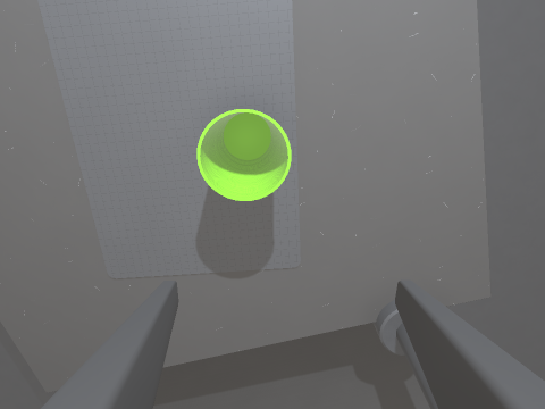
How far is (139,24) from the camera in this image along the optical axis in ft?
1.283

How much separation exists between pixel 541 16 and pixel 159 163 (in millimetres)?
1441

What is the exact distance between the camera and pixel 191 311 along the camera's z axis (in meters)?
0.530

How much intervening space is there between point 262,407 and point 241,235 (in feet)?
1.313

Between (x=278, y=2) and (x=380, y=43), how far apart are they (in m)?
0.118

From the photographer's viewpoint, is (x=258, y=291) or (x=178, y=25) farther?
(x=258, y=291)

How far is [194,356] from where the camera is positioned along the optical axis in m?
0.560

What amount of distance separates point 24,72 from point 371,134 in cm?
39.8

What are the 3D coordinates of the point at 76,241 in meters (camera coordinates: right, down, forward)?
(-0.257, 0.049, 0.483)

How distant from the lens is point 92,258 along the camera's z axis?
1.619 ft

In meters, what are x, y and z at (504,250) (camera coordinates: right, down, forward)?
(0.975, 0.194, 1.601)

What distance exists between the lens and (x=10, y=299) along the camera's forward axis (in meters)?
0.513

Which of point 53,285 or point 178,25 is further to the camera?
point 53,285

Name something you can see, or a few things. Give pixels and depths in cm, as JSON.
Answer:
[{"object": "cup", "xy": [244, 155], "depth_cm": 44.3}]

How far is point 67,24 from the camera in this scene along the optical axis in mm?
389

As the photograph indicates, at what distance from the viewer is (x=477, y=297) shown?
1.757ft

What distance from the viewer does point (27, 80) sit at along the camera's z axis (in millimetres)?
409
